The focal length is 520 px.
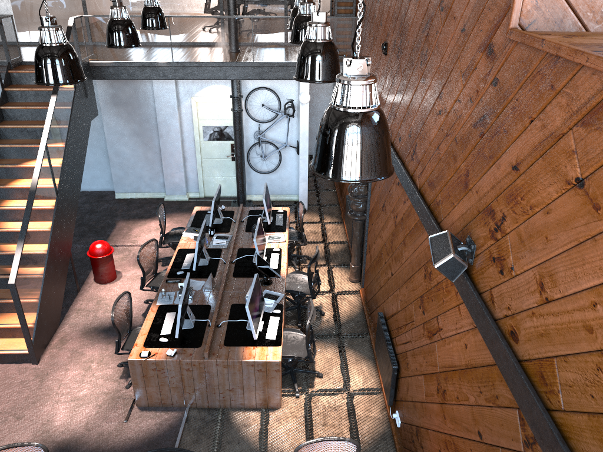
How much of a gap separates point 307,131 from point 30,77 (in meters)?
4.95

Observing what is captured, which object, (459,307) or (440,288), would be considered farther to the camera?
(440,288)

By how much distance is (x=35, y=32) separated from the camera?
10406 mm

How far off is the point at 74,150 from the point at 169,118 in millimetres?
2873

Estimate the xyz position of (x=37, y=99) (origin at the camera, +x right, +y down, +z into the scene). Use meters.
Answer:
(-4.24, -2.03, 8.41)

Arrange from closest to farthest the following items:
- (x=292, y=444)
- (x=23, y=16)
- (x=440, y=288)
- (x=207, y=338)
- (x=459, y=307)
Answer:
(x=459, y=307)
(x=440, y=288)
(x=292, y=444)
(x=207, y=338)
(x=23, y=16)

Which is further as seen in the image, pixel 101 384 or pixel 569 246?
pixel 101 384

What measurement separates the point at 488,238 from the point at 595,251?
1117 millimetres

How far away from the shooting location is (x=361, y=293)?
8.33 meters

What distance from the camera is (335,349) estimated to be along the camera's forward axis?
7223 mm

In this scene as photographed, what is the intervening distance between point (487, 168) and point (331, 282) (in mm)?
5641

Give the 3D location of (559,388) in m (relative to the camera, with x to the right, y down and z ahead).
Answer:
(1.20, 0.76, 2.43)

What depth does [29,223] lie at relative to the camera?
678cm

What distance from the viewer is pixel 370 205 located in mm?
7729

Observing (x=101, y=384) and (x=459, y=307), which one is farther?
(x=101, y=384)

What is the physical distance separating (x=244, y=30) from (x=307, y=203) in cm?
383

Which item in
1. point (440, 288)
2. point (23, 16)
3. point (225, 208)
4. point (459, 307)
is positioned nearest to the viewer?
point (459, 307)

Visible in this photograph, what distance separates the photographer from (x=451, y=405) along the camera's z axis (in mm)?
4018

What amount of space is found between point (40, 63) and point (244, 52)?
474 centimetres

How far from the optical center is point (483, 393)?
337 cm

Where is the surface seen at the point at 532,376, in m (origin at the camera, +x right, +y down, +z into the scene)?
(1.19, 0.78, 2.69)

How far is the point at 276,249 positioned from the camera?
26.7ft

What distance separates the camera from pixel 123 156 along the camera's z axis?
1127 cm
